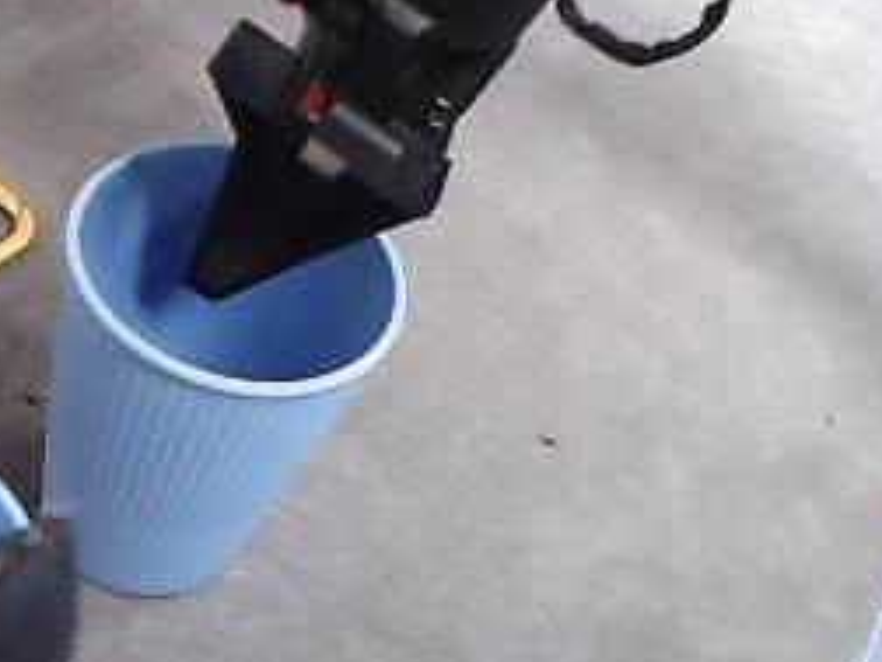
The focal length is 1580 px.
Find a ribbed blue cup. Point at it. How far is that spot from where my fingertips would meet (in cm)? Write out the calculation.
Where the fingertips would meet: at (613, 561), depth ≈ 13.3 cm
Ribbed blue cup: at (194, 404), depth ≈ 37.4 cm
Forward = object depth - fingertip depth = 37.4 - 13.3 = 24.1 cm
Right of the fingertips ≈ -9.9 cm
Down from the fingertips ≈ 1.2 cm
Straight-line distance = √(forward² + right² + down²) = √(24.1² + (-9.9)² + 1.2²) = 26.1 cm
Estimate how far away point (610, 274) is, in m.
0.623
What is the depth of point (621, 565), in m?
0.520
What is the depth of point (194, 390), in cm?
36.9
